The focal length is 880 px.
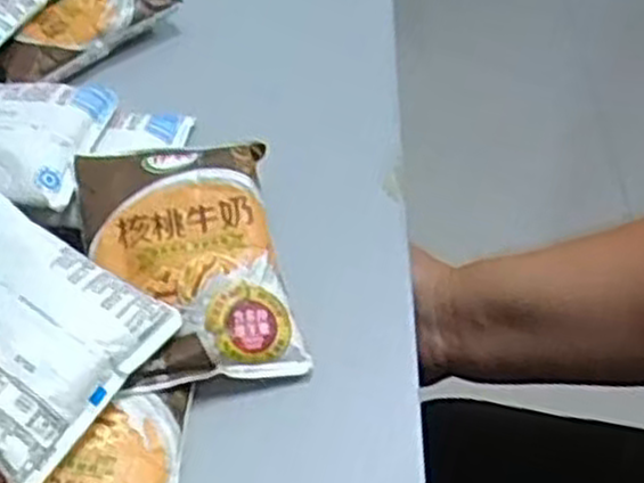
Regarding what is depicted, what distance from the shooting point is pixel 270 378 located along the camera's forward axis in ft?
1.298

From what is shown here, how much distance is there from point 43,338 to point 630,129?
1627 mm

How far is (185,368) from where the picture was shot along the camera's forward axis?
1.270 ft

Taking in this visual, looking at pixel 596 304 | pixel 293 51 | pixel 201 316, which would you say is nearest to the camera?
pixel 201 316

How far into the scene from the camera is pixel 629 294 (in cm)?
48.0

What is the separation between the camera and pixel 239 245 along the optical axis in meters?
0.409

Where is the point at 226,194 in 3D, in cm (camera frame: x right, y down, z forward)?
(-4.6, -2.3, 42.3)

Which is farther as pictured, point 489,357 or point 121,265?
point 489,357

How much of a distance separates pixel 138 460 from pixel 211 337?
0.196 ft

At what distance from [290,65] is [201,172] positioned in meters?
0.458

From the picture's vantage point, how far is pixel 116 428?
371mm

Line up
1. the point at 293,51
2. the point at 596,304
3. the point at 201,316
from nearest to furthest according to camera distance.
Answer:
1. the point at 201,316
2. the point at 596,304
3. the point at 293,51

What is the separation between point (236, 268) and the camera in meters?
0.403

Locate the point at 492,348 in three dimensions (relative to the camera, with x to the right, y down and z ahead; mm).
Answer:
(93, 58, 513)

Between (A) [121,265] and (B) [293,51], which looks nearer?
(A) [121,265]

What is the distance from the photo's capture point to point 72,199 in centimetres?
42.9

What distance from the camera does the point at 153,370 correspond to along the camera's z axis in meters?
0.385

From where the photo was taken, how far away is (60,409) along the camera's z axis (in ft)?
1.164

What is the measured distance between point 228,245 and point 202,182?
37 mm

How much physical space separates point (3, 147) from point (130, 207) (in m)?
0.075

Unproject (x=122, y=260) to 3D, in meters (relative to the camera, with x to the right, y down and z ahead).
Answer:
(-0.094, 0.009, 0.411)

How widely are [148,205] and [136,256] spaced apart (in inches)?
1.02
